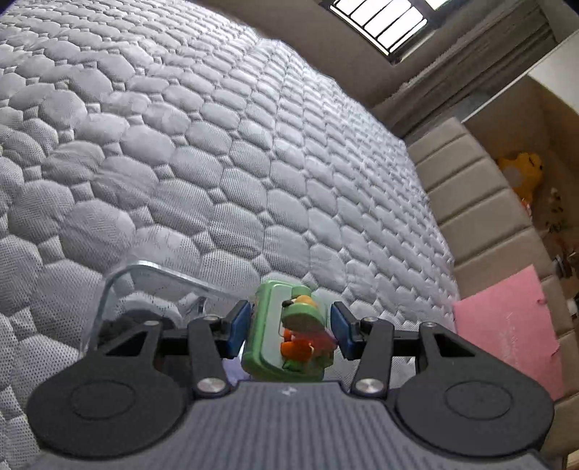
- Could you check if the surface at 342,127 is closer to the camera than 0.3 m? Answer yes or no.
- No.
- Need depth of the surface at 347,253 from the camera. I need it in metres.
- About 0.426 m.
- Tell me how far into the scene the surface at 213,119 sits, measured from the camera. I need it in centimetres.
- About 38.9 cm.
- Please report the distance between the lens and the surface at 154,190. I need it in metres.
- About 0.266 m.
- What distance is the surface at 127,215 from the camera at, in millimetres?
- About 232 mm.
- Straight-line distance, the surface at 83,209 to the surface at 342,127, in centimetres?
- About 70.2 cm.
